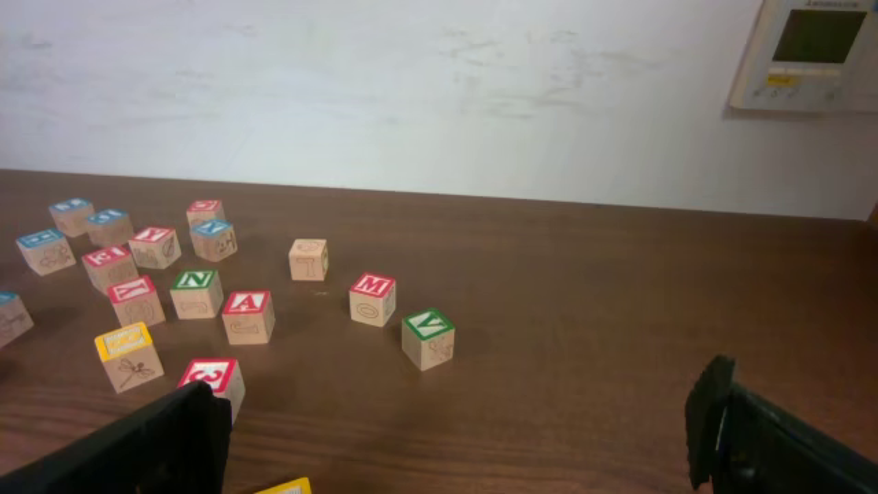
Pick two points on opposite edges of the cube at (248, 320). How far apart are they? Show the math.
True size ≈ 4.1 cm
Endpoints: (248, 291), (248, 343)
Size in the image = 343 - 291 = 52 px
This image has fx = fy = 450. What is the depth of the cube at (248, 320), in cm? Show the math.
Distance = focal length · true size / size in the image = 450 · 4.1 / 52 = 35.5 cm
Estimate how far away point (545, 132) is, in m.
0.592
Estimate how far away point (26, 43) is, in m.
0.562
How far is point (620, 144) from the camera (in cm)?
59.7
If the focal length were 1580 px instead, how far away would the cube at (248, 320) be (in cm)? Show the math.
Distance = focal length · true size / size in the image = 1580 · 4.1 / 52 = 124.6 cm
